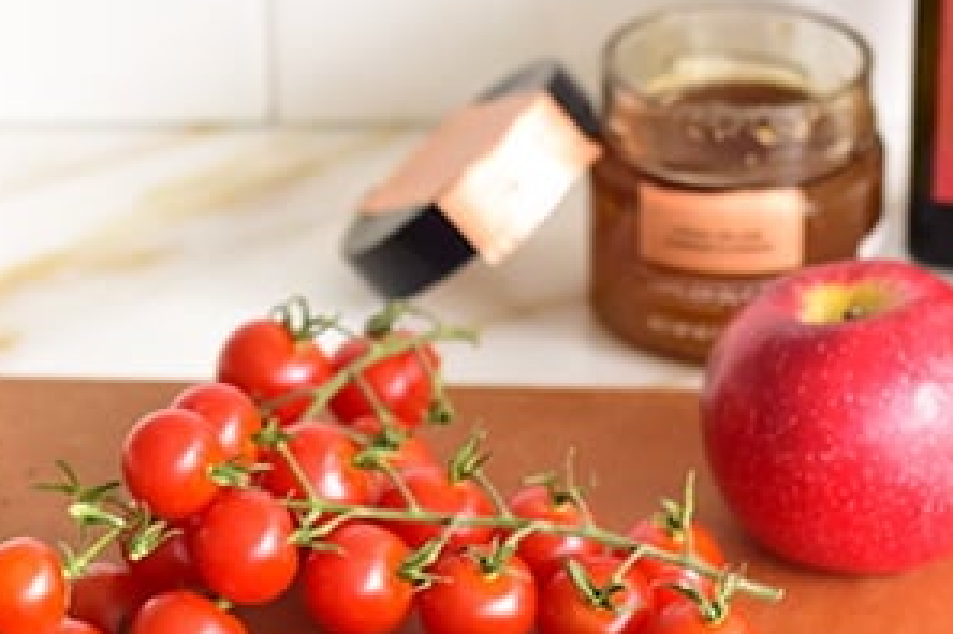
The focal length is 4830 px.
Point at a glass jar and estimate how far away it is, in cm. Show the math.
Position in the image: (726, 165)
Opposite edges: (632, 342), (806, 11)
Span in pixels = sqrt((806 - 632)^2 + (342 - 11)^2) = 374 px
Real span ≈ 9.6 cm
Distance = focal length * real span / span in pixels = 4830 * 9.6 / 374 = 124.0 cm
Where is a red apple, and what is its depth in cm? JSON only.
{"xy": [861, 416], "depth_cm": 112.5}
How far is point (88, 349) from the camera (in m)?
1.293
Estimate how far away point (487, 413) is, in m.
1.231
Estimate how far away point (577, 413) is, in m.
1.228
